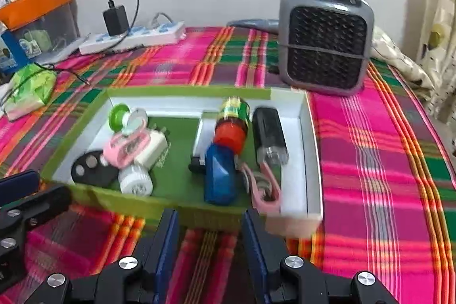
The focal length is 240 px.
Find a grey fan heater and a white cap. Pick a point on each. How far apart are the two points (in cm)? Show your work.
Grey fan heater: at (325, 47), depth ≈ 23.7 cm
White cap: at (135, 179), depth ≈ 18.4 cm
Offset across the image ≈ 23.8 cm
Depth offset = 23.7 − 18.4 = 5.3 cm
Straight-line distance = √(offset across the image² + depth offset²) = √(23.8² + 5.3²) = 24.4 cm
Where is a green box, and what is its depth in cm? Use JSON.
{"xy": [146, 204], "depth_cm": 16.5}
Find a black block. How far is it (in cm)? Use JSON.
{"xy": [269, 130], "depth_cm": 21.5}
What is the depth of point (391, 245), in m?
0.145
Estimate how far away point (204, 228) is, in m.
0.181
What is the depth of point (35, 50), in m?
0.519
